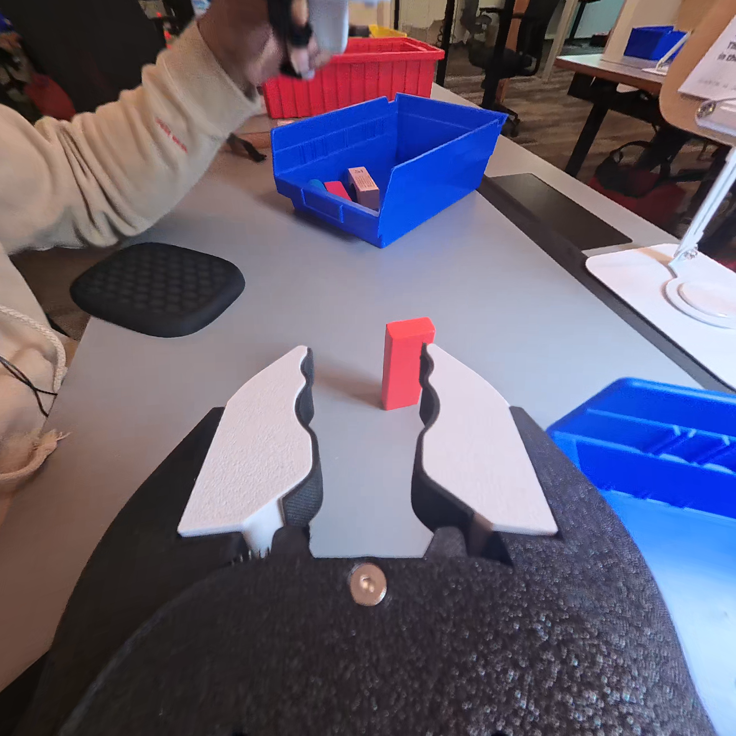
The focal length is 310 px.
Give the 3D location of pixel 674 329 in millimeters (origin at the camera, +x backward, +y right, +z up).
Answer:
(-319, 316, 40)

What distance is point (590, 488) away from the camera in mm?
69

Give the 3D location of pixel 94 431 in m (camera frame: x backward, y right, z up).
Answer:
(-0.252, -0.224, -0.052)

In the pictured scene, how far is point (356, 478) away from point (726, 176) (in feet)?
1.487

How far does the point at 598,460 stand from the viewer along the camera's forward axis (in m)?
0.200

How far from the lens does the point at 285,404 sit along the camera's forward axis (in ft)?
0.305

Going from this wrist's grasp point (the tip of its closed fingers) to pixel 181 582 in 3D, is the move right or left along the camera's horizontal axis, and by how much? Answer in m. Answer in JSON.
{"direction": "left", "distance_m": 0.032}

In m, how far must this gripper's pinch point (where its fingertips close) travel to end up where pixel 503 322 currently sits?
0.241

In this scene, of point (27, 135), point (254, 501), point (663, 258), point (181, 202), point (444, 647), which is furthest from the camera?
point (181, 202)

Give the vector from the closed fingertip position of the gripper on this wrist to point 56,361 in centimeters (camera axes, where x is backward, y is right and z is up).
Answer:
(-13.5, -28.2, -0.2)

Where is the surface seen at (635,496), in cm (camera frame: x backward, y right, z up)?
(-21.8, 18.9, -9.1)

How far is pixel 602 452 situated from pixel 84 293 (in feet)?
1.610

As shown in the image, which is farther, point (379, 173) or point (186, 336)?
point (379, 173)

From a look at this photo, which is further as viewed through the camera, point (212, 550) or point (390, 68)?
point (390, 68)

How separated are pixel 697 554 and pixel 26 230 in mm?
646

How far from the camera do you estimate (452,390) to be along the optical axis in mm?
99

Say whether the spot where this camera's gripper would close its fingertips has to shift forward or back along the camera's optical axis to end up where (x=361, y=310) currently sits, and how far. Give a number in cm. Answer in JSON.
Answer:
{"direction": "forward", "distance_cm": 20.0}

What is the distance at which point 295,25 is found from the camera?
23.1cm

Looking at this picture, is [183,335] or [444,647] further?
[183,335]

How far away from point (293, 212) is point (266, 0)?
0.265 m

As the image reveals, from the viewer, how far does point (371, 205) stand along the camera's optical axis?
18.97 inches

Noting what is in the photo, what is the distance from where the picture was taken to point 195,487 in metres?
0.069

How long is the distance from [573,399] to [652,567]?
0.126 meters

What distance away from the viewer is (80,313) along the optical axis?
1350mm

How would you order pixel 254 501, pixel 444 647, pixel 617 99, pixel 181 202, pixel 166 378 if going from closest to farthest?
pixel 444 647, pixel 254 501, pixel 166 378, pixel 181 202, pixel 617 99

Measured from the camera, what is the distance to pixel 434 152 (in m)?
0.371

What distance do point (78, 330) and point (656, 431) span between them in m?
1.735
